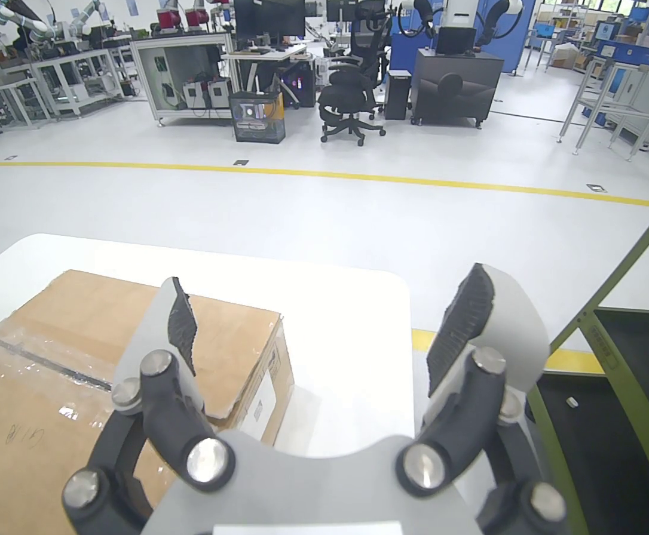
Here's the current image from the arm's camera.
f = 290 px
By my estimate, the cart seen at (607, 351) is 0.62 m from the camera.
Seen from the camera, the spot at (578, 254) lies at a depth of 1.57 m.
In the comparison between the spot at (590, 175) and the spot at (314, 243), the closer to the camera is the spot at (314, 243).
Straight-line distance, the spot at (590, 175) to the cart seen at (607, 351): 2.57 m.
The camera is separated from the spot at (271, 251) by 1.61 m.
